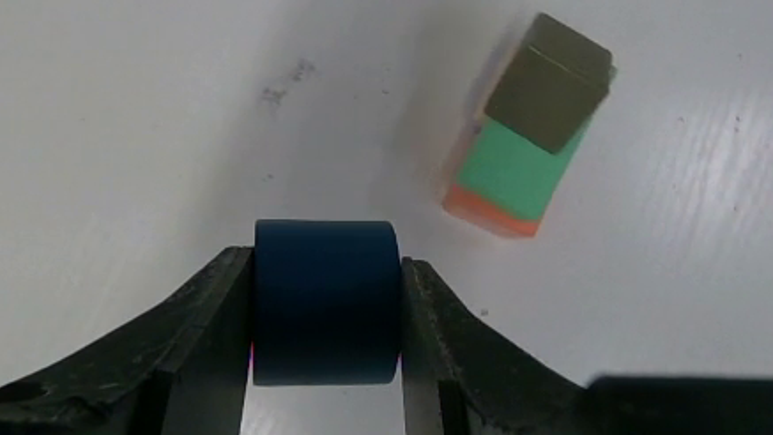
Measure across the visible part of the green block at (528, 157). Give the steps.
Real span ≈ 3.0 cm
Endpoints: (479, 132), (562, 174)
Span in pixels = √((562 − 479)² + (174 − 132)²) = 93 px
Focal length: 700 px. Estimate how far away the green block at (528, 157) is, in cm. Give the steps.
Depth = focal length × real span / span in pixels = 700 × 3.0 / 93 = 22.6 cm
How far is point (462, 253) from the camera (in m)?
0.266
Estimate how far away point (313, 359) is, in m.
0.143
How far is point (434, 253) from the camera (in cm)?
26.6
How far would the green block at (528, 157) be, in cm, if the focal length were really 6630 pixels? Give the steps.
Depth = focal length × real span / span in pixels = 6630 × 3.0 / 93 = 213.9 cm
